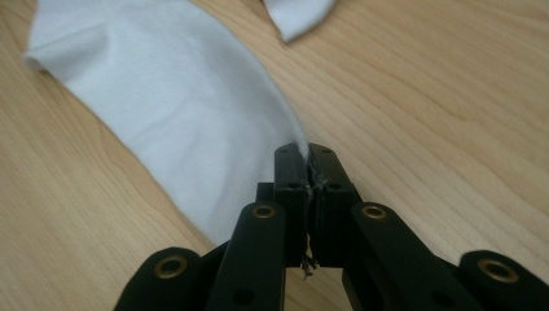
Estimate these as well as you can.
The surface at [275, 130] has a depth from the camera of 12.9 cm.
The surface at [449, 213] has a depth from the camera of 13.0 cm.
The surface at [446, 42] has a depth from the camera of 16.6 cm.
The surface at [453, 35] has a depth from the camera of 16.7 cm.
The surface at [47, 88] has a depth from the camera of 15.7 cm.
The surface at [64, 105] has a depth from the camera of 15.3 cm.
